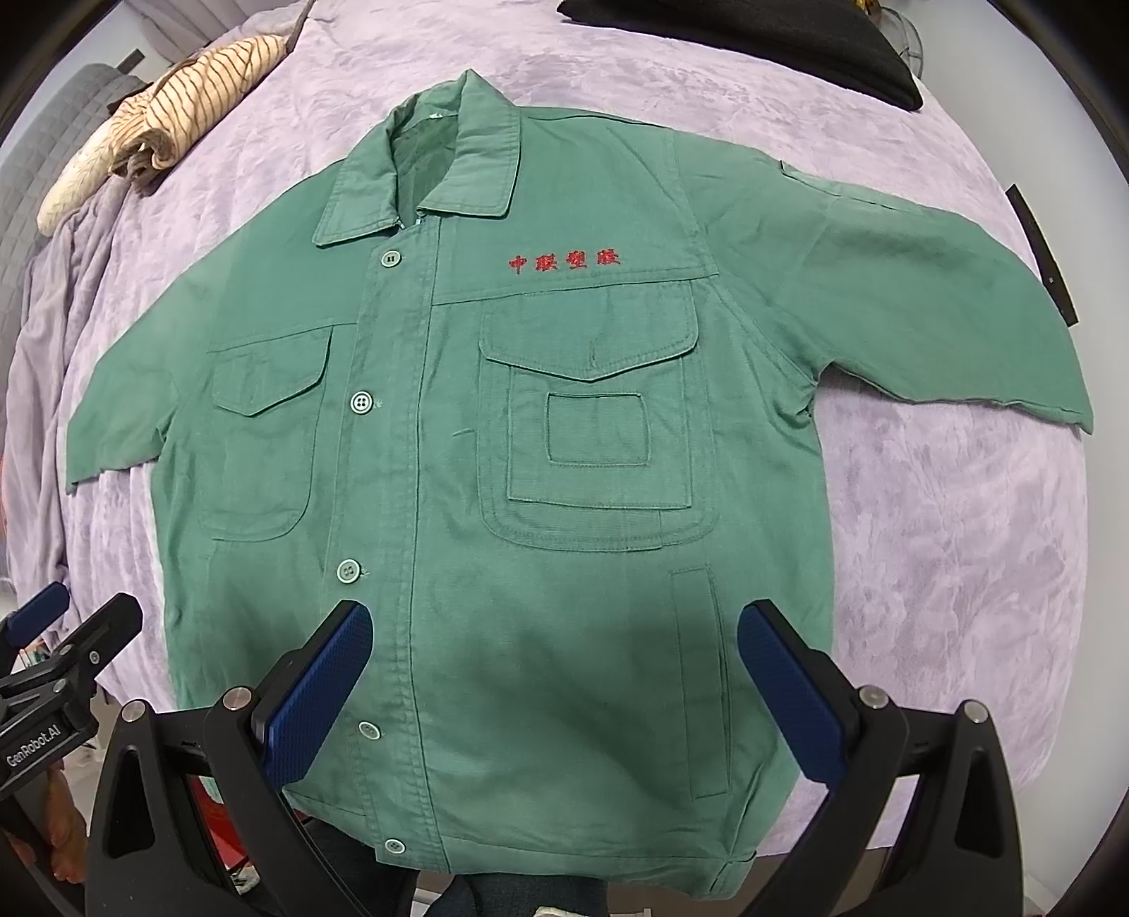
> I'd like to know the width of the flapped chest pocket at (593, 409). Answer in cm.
13.4 cm
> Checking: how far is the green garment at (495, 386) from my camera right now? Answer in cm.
25.4 cm
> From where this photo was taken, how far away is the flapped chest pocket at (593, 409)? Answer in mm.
245 mm
